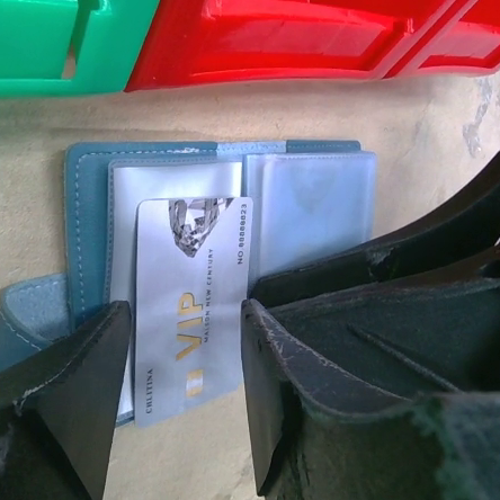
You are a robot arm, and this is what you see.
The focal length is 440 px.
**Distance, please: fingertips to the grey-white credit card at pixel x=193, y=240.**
Looks like 27 millimeters.

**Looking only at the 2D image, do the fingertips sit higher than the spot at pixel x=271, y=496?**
Yes.

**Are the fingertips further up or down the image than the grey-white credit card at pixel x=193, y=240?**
The fingertips are further down in the image.

